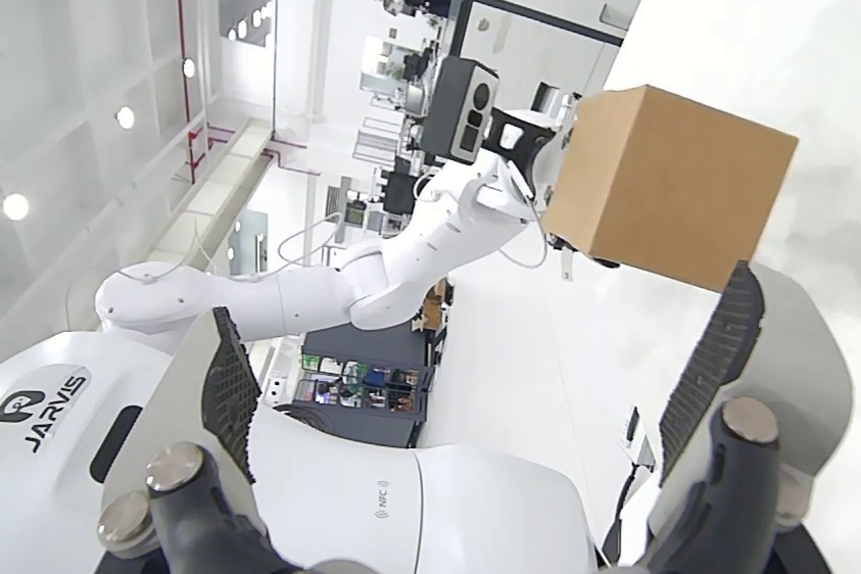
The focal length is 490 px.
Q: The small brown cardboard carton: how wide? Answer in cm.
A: 8.0
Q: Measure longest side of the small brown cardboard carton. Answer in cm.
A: 11.7
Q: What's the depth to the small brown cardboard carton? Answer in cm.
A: 22.6
